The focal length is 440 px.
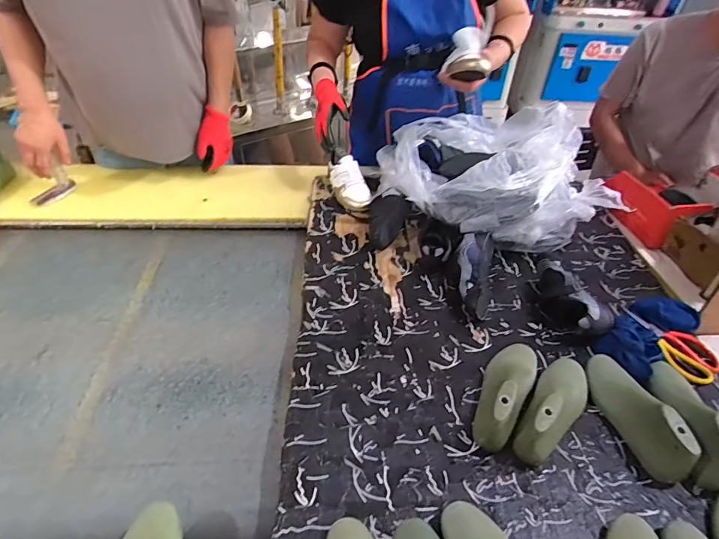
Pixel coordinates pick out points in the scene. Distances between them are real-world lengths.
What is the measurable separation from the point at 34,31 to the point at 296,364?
0.989m

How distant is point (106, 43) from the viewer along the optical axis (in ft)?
3.278

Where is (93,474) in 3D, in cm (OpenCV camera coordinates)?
(-40.5, 31.3, 66.7)

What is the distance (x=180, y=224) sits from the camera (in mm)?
1116

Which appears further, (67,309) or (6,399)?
(67,309)

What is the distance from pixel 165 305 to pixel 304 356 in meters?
0.356

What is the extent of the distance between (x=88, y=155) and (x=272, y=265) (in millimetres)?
686

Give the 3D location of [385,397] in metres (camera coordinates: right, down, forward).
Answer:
(0.044, 0.214, 0.732)

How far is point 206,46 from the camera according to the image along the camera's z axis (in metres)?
1.118

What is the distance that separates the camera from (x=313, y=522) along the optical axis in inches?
23.06

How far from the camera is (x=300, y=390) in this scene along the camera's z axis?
0.735m

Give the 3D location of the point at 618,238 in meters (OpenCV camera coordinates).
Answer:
(0.681, -0.082, 1.153)

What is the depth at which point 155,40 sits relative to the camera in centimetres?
102.3

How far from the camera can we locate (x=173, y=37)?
1.033 m

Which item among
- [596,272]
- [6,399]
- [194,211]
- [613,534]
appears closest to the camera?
[613,534]

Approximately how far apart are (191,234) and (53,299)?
317 millimetres

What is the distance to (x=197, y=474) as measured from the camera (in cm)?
68.2

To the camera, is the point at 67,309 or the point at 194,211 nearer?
the point at 67,309

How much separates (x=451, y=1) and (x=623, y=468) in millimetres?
1030

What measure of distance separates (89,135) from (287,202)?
1.951 ft

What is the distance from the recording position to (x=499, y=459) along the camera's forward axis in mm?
665

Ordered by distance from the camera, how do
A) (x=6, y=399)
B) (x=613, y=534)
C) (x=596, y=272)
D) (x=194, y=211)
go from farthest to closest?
(x=194, y=211) > (x=596, y=272) > (x=6, y=399) > (x=613, y=534)

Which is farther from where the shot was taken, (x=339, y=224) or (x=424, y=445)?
(x=339, y=224)
